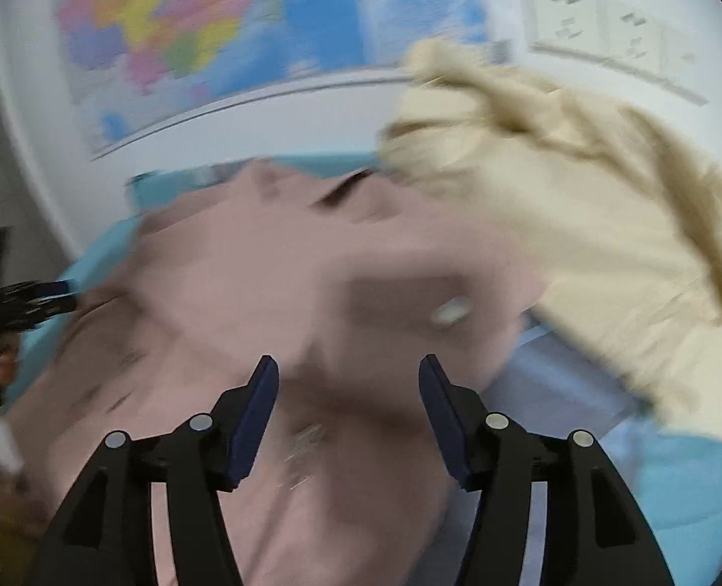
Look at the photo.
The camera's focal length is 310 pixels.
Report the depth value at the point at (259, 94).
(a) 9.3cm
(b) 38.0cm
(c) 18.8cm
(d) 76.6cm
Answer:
(b) 38.0cm
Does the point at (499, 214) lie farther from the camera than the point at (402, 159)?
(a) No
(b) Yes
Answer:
(a) No
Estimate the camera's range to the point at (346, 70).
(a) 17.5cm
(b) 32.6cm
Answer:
(b) 32.6cm
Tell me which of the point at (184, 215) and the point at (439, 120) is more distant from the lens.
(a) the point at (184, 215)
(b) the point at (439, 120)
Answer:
(a) the point at (184, 215)
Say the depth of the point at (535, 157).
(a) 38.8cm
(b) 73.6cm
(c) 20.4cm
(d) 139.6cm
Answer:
(c) 20.4cm
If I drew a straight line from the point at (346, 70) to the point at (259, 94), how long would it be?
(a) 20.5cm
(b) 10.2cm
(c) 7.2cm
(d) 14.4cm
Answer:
(d) 14.4cm
